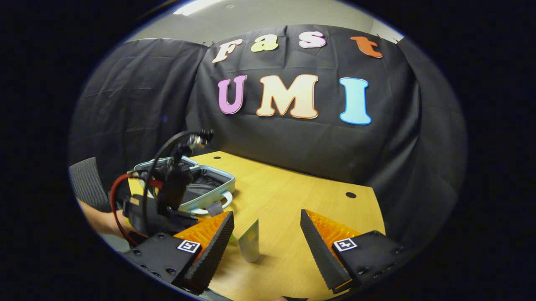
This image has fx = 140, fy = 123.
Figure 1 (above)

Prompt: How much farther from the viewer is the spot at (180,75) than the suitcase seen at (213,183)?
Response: 23.5 centimeters.

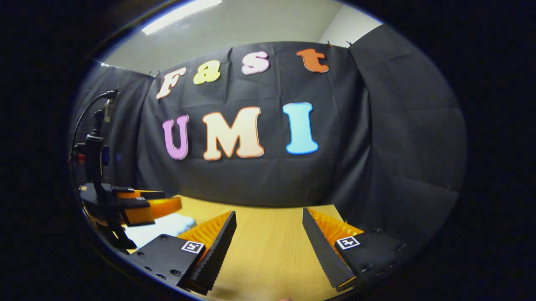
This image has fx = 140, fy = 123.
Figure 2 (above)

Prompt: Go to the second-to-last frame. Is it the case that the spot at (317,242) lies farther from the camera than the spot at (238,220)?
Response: No.

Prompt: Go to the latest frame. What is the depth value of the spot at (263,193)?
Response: 71.0 centimeters.

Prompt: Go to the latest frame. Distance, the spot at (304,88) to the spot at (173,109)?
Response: 89.0 centimeters.

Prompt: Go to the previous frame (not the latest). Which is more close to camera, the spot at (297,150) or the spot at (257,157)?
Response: The spot at (297,150).

